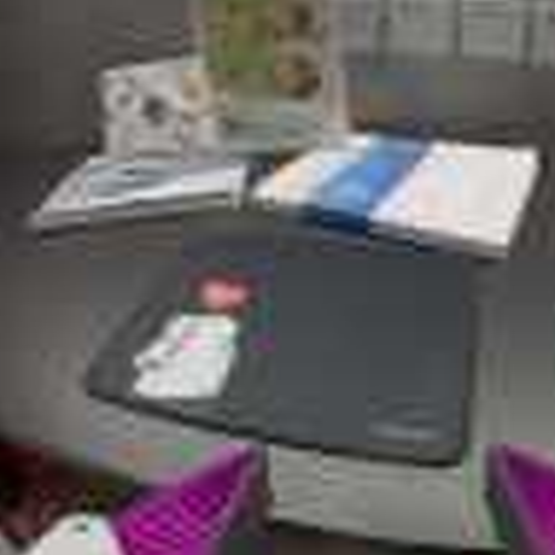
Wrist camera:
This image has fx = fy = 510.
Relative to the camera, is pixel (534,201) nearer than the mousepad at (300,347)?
No
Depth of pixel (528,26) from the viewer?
Looks like 57.1cm.
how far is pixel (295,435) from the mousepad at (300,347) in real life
~8.7cm
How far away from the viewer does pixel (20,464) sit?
Approximately 129.7cm.
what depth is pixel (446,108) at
67.8cm, roughly.
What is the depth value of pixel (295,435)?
32.5cm, roughly.
